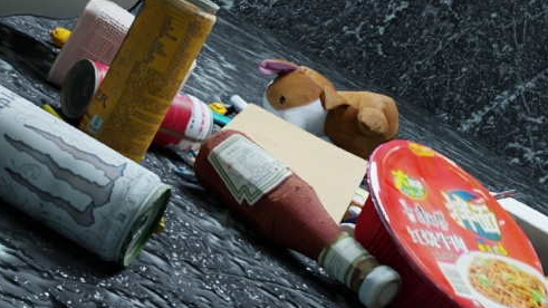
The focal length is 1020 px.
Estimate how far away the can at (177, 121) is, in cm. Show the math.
Edges: (61, 84), (212, 129)
Actual size parallel to the image plane: about 14.0 cm
Size in the image = sqrt((212 - 61)^2 + (129 - 84)^2) = 158 px
Distance = focal length * actual size / size in the image = 1020 * 14.0 / 158 = 90.4 cm
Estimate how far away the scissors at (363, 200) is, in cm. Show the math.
Edges: (342, 221), (516, 191)
Actual size parallel to the image plane: about 16.7 cm
Size in the image = sqrt((516 - 342)^2 + (221 - 191)^2) = 177 px
Distance = focal length * actual size / size in the image = 1020 * 16.7 / 177 = 96.2 cm
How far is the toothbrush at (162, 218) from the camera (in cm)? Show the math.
Edges: (49, 103), (163, 229)
Actual size parallel to the image plane: about 12.4 cm
Size in the image = sqrt((163 - 49)^2 + (229 - 103)^2) = 170 px
Distance = focal length * actual size / size in the image = 1020 * 12.4 / 170 = 74.4 cm
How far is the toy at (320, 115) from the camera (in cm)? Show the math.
Edges: (258, 69), (399, 120)
Actual size parallel to the image plane: about 19.9 cm
Size in the image = sqrt((399 - 258)^2 + (120 - 69)^2) = 150 px
Distance = focal length * actual size / size in the image = 1020 * 19.9 / 150 = 135.3 cm
